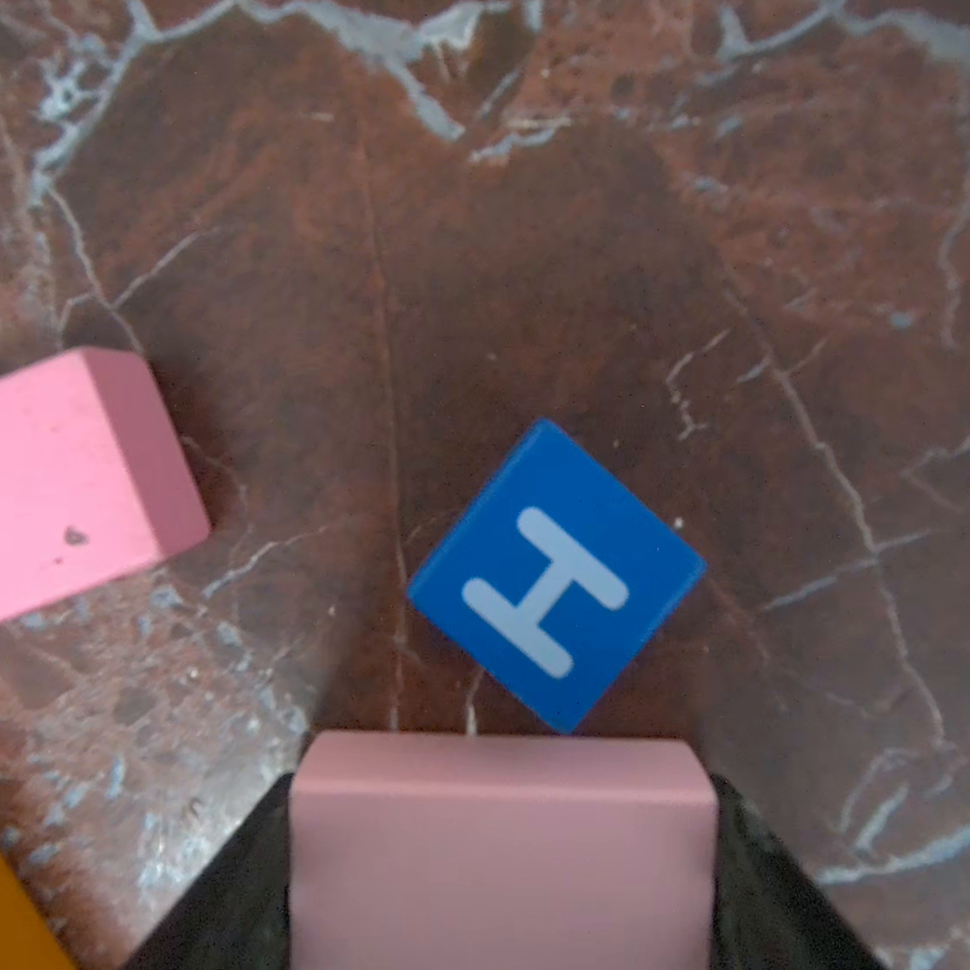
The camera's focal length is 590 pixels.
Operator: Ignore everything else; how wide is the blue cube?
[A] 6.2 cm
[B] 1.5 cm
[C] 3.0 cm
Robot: C
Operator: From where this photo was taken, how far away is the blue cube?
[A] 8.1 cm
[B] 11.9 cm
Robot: A
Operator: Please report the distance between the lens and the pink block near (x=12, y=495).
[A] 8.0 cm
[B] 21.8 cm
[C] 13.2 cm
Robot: A
